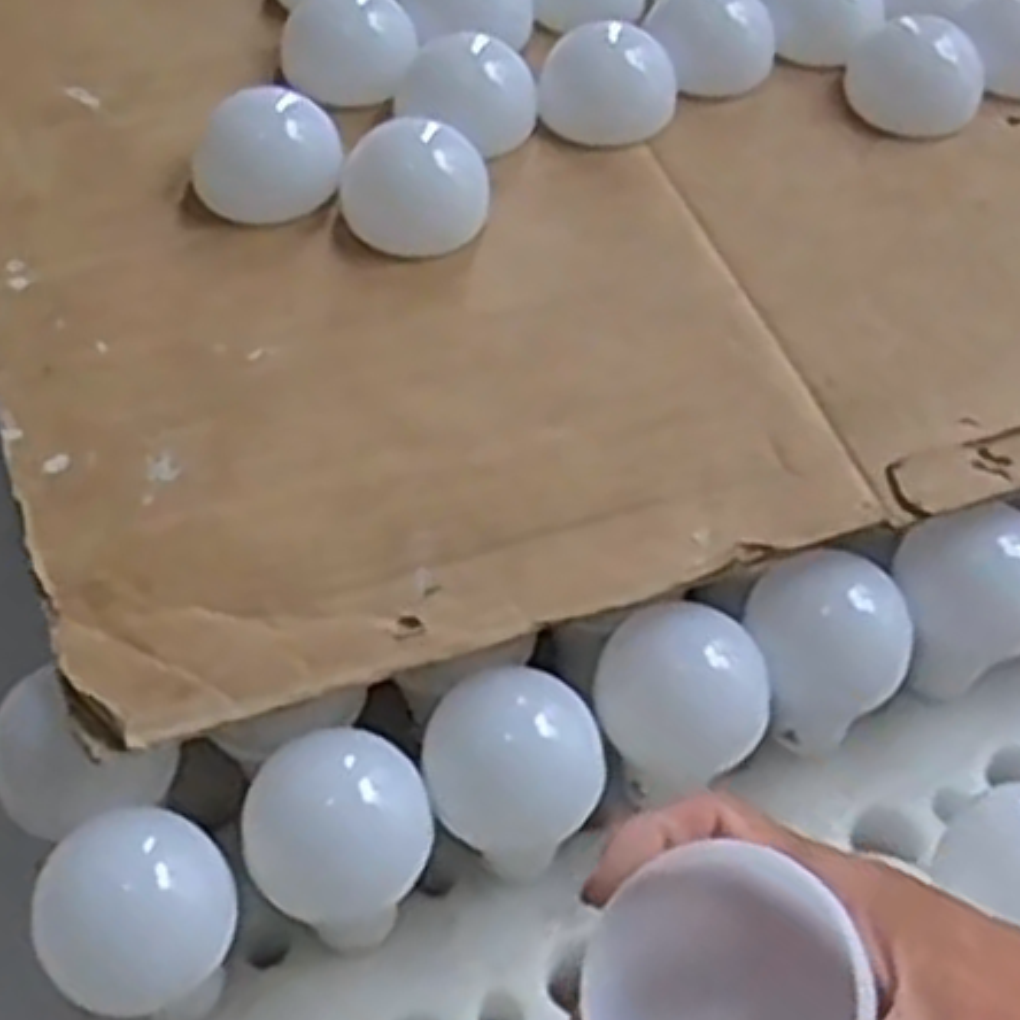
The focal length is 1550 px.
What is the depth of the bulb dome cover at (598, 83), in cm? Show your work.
Edges: (537, 83), (677, 83)
True size ≈ 6.7 cm
Size in pixels = 677 − 537 = 140 px
Depth = focal length × true size ÷ size in pixels = 1550 × 6.7 ÷ 140 = 74.2 cm
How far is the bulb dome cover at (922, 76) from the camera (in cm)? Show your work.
Edges: (842, 78), (985, 78)
True size ≈ 7.0 cm
Size in pixels = 985 − 842 = 143 px
Depth = focal length × true size ÷ size in pixels = 1550 × 7.0 ÷ 143 = 75.9 cm
